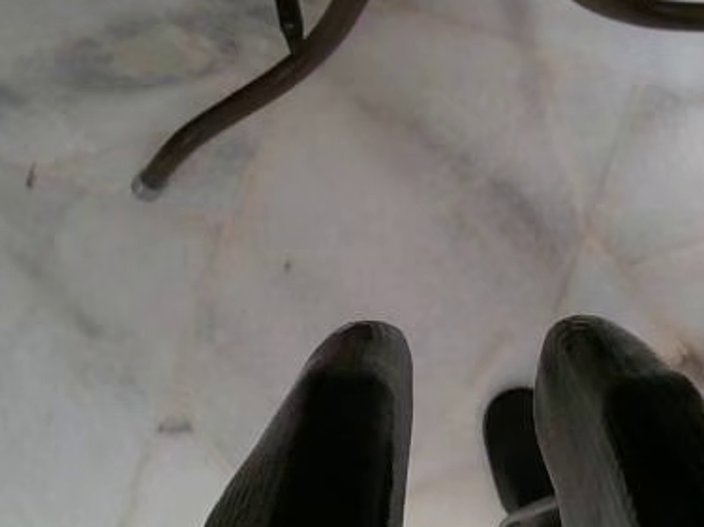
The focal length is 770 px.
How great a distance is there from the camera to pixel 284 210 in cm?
70.7

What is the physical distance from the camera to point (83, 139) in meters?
0.759

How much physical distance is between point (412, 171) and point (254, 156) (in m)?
0.147

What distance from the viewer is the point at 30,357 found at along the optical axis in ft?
2.426

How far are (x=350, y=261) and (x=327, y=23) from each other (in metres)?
0.232

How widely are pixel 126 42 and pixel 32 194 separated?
0.171 m

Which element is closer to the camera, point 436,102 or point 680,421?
point 680,421

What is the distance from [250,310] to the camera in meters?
0.702

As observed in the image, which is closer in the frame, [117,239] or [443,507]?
[443,507]

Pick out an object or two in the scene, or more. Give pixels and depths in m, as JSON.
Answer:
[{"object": "pale tiled floor", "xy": [40, 314], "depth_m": 0.743}]

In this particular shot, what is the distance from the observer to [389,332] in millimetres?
98

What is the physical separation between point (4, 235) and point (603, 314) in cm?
56.2

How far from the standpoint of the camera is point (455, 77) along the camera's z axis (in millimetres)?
688

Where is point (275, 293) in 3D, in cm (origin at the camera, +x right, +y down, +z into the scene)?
(-6.9, 2.8, 70.0)

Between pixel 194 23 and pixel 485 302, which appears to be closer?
pixel 485 302

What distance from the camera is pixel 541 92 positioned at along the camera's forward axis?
2.199 feet

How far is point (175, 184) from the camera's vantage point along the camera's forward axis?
73.1 centimetres

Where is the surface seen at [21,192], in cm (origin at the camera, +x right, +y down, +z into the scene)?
(-31.5, -6.7, 76.6)
